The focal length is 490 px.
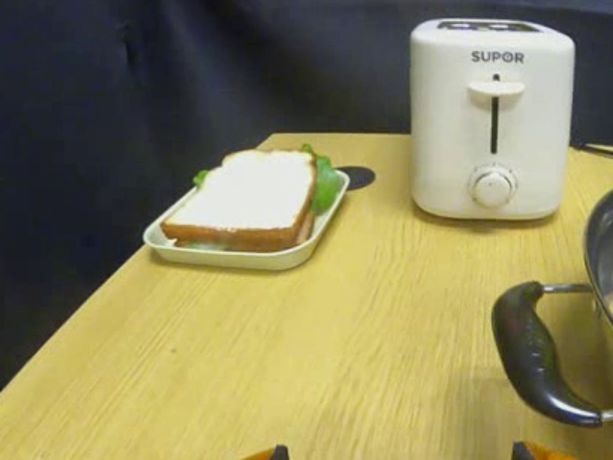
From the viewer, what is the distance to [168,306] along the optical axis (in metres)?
0.30

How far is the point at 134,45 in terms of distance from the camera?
60.5 cm

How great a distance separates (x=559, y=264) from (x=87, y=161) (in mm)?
572

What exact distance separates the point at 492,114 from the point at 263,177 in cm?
18.0

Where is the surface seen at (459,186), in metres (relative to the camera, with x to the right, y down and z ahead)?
(0.108, -0.036, 0.329)

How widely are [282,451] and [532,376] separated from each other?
86mm

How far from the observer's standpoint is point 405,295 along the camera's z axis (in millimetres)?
280

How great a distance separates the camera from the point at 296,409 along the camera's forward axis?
213 mm

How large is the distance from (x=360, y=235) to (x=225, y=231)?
0.327 ft

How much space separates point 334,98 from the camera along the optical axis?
2.038ft

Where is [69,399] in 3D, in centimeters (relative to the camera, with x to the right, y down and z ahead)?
(-13.9, 10.3, 23.4)

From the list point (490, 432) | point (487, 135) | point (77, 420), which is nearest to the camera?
point (490, 432)

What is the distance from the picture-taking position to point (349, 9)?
0.56 meters

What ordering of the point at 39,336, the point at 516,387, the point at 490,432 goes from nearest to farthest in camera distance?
1. the point at 516,387
2. the point at 490,432
3. the point at 39,336

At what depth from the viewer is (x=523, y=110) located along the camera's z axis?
28.7cm

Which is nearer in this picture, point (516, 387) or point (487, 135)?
point (516, 387)

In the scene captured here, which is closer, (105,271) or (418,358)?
(418,358)

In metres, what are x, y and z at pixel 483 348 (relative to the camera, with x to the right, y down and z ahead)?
(0.091, 0.070, 0.231)

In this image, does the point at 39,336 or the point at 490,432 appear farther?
the point at 39,336

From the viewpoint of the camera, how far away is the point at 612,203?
0.699ft

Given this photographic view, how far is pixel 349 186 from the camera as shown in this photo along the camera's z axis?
1.418ft

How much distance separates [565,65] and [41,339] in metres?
0.70

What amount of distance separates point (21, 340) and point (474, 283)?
59.4 centimetres
